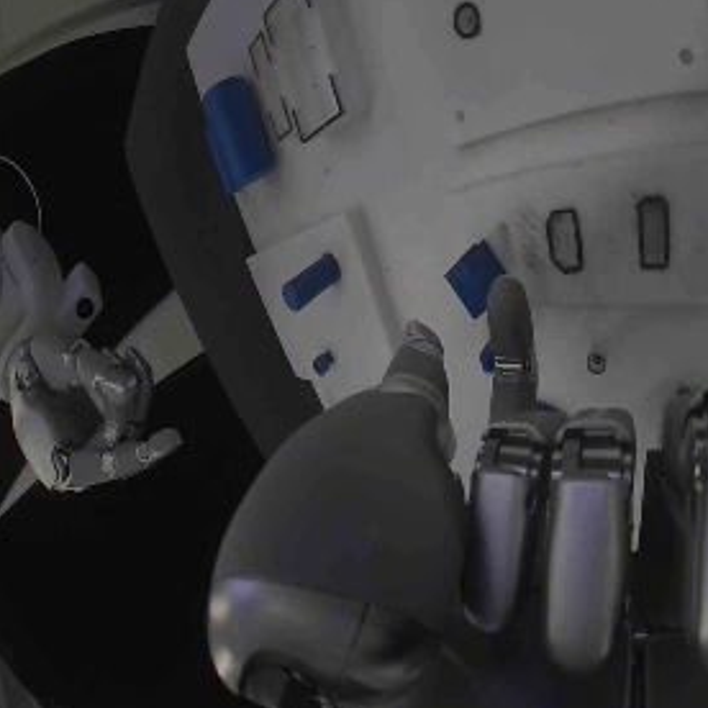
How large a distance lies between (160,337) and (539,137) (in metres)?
1.69

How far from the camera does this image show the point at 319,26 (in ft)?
0.49

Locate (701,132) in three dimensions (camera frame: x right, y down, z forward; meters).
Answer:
(0.113, -0.066, 0.072)

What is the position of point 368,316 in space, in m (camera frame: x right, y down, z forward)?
(0.009, -0.020, 0.233)

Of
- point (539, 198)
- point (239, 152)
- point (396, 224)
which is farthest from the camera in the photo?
point (239, 152)

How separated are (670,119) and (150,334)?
1.74m

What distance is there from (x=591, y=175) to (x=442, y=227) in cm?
8.2

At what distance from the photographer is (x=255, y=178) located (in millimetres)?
248

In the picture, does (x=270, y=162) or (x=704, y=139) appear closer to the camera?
(x=704, y=139)

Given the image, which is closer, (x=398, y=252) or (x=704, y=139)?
(x=704, y=139)

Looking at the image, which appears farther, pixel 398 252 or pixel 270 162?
pixel 270 162

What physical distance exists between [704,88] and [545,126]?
0.06 meters

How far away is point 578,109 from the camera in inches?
3.82

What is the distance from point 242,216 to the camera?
1.032ft

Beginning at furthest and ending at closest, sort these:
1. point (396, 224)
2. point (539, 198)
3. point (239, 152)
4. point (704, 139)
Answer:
point (239, 152)
point (396, 224)
point (539, 198)
point (704, 139)

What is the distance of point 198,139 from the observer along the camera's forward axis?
0.33 meters

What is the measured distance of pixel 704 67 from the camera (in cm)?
5.9

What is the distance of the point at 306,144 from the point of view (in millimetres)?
218

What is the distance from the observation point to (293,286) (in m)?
0.21

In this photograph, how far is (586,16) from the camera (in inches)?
3.16

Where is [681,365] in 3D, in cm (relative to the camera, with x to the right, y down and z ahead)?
(14.3, 0.2, 11.0)

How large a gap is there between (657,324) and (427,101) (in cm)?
13.4
